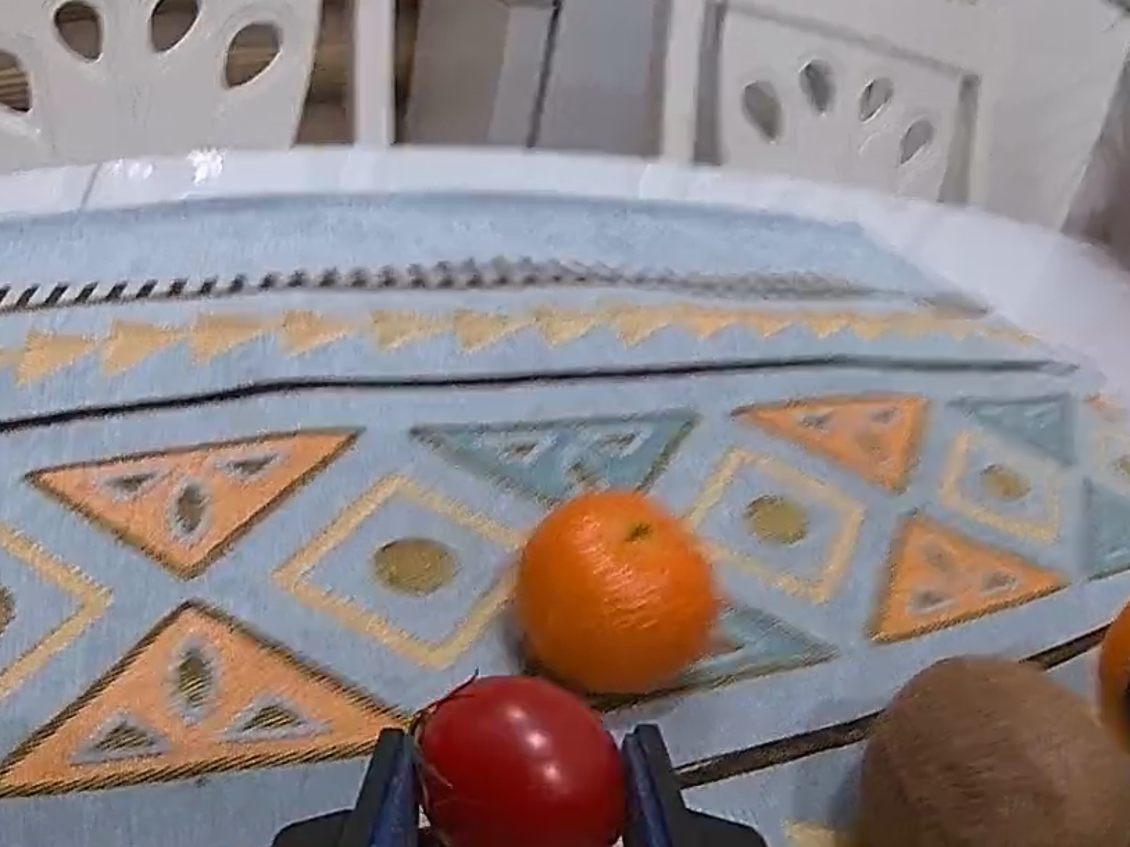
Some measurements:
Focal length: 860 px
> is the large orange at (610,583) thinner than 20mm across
Nope.
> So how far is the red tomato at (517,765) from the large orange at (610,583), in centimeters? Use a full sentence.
In the real scene, the red tomato at (517,765) and the large orange at (610,583) are separated by 5.8cm, point to point.
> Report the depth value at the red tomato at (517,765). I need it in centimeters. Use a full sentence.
The depth of the red tomato at (517,765) is 11.0cm.
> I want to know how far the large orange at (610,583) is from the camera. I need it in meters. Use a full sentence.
The distance from the camera to the large orange at (610,583) is 0.161m.
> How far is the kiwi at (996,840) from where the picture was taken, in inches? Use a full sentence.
In camera coordinates, the kiwi at (996,840) has a depth of 4.6in.
